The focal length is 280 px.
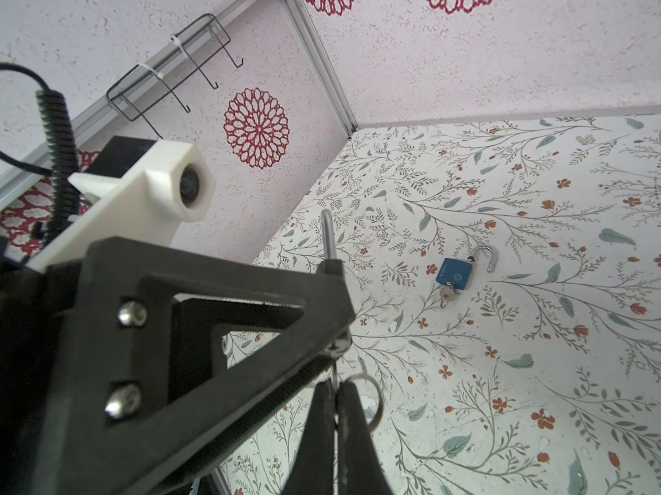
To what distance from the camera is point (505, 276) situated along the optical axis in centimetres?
34.9

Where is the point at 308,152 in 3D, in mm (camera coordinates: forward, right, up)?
(783, -60, 253)

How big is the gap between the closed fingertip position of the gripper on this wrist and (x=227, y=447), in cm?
4.4

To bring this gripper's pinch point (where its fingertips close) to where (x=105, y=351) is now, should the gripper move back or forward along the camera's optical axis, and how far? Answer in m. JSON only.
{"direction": "back", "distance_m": 0.025}

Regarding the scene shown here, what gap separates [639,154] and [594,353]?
271 mm

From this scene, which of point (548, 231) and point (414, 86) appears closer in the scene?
point (548, 231)

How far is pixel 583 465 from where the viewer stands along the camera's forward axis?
0.756 feet

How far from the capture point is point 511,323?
0.316m

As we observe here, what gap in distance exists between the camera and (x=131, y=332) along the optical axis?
0.249 ft

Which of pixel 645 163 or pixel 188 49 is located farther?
pixel 188 49

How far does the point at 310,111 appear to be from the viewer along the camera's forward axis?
75.6cm

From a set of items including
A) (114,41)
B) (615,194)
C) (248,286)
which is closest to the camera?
(248,286)

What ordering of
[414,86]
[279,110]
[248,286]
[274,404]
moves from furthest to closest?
[279,110]
[414,86]
[274,404]
[248,286]

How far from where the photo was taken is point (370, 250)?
0.490m

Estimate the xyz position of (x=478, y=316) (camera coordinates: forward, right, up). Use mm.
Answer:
(339, 183, -79)

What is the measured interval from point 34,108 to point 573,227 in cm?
78.5

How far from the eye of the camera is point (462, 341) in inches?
13.05

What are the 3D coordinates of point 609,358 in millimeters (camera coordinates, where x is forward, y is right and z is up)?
(259, 266, -99)

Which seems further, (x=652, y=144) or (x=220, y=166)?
(x=220, y=166)

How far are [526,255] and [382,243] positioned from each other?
0.691 ft

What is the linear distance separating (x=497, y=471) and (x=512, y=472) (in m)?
0.013

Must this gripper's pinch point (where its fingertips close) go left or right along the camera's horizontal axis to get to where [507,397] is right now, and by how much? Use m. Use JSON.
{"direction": "right", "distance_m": 0.180}

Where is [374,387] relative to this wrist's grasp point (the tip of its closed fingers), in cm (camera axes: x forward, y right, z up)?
(25.2, 5.5, -11.5)

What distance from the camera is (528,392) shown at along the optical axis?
10.83 inches

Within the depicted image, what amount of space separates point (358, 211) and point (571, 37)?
41.9 centimetres

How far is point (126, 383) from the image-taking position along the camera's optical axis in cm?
7.1
